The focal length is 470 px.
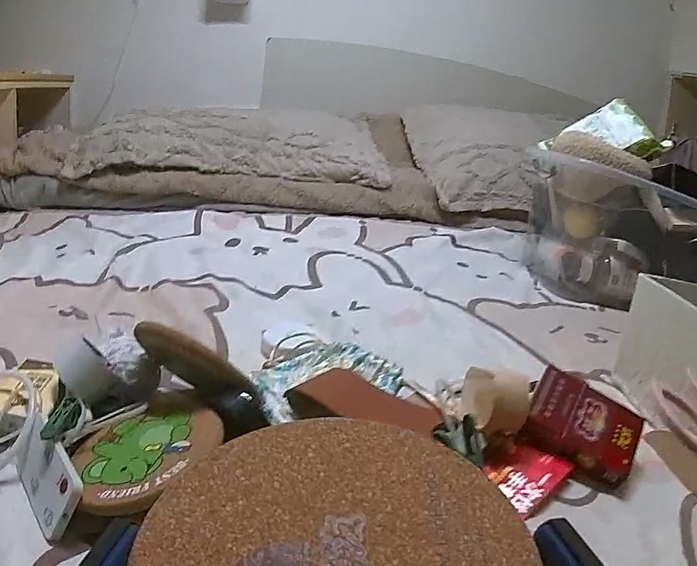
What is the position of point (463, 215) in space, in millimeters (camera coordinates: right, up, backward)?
(243, 152, -994)

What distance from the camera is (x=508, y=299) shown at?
1.955 ft

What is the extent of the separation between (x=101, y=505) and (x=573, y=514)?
0.270 m

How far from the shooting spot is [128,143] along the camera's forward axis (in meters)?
0.833

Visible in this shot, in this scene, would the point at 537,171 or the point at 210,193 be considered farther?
the point at 210,193

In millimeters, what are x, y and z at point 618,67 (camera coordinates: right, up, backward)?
(921, 811, -1343)

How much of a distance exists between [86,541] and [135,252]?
18.89 inches

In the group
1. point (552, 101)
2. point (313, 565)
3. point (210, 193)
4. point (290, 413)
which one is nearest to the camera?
point (313, 565)

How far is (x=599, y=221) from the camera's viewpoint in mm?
626

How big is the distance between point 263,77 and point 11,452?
1.234 metres

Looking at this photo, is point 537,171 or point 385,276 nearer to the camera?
point 385,276

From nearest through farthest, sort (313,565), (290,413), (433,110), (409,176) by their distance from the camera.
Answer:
(313,565), (290,413), (409,176), (433,110)

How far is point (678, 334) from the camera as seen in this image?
333 millimetres

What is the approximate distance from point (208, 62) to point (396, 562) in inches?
54.02

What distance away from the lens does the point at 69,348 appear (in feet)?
0.893

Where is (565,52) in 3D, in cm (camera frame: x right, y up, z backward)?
(69.8, 79.9, -131.2)

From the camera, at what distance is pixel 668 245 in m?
0.597

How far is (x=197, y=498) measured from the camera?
0.321ft

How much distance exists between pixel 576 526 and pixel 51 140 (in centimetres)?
113.1

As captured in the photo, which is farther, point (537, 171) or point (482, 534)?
point (537, 171)

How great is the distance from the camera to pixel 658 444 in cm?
30.8

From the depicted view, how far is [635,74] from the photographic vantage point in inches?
53.35

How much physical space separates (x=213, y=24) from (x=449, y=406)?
50.04 inches
